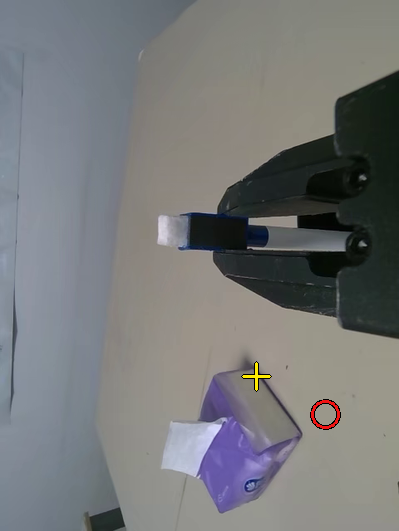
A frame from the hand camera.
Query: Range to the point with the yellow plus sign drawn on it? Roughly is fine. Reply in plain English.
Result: Relative to the camera, the point with the yellow plus sign drawn on it sits at a depth of 39 cm.
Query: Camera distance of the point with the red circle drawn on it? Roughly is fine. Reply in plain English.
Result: Looking through the camera, the point with the red circle drawn on it is about 31 cm away.
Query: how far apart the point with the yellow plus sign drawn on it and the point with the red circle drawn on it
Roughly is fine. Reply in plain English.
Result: The estimated distance from the point with the red circle drawn on it to the point with the yellow plus sign drawn on it is 10 cm.
